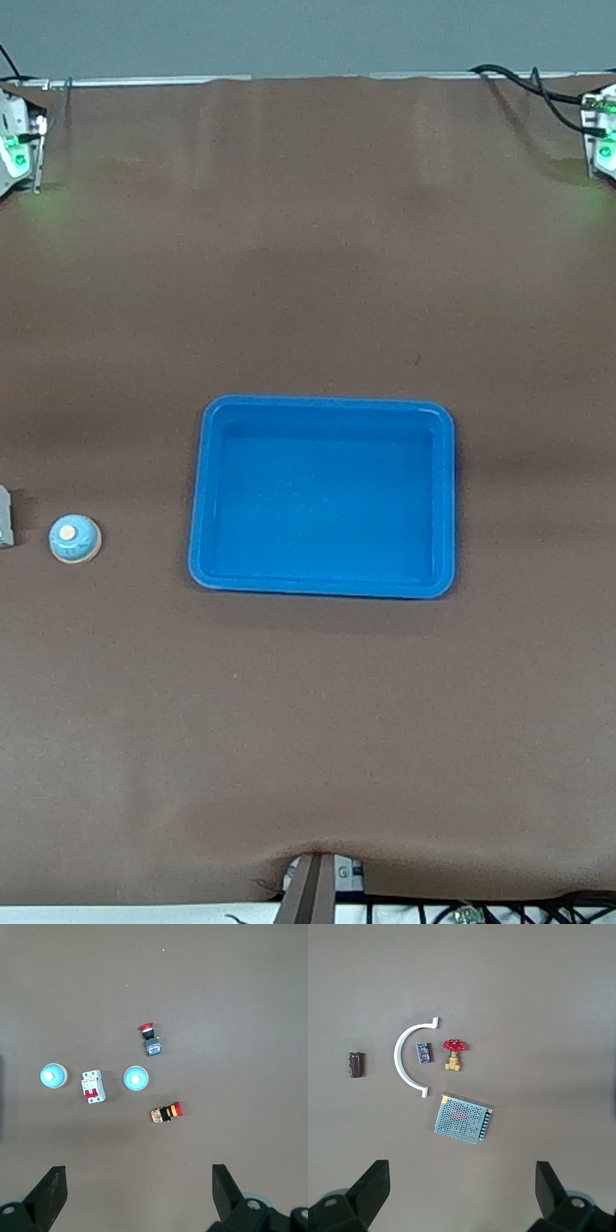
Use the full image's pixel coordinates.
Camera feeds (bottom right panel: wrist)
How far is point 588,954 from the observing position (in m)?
0.542

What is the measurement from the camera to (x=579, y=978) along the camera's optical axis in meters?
0.554

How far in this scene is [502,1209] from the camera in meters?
0.677

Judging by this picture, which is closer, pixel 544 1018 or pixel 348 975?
pixel 544 1018

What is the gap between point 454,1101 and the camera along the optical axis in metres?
0.602

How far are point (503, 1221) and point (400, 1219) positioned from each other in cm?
29.6

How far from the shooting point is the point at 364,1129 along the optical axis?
0.689m

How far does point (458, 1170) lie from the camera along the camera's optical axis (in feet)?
2.210

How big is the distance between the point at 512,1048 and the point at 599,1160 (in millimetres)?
369

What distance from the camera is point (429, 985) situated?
601 mm

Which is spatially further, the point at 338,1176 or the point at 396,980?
the point at 338,1176

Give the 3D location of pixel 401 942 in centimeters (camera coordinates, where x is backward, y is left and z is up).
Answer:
(-59.4, 14.2, 31.7)

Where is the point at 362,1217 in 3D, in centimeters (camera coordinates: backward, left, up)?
(-12.4, 4.9, -6.9)

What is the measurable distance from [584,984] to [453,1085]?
0.392 m

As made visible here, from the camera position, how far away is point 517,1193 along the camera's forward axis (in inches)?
26.11

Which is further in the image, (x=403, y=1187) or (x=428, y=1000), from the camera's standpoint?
(x=403, y=1187)

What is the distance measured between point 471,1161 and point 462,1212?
0.159 meters

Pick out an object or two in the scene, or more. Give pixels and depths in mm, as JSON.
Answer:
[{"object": "capacitor", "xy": [357, 1065], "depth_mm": 638}]
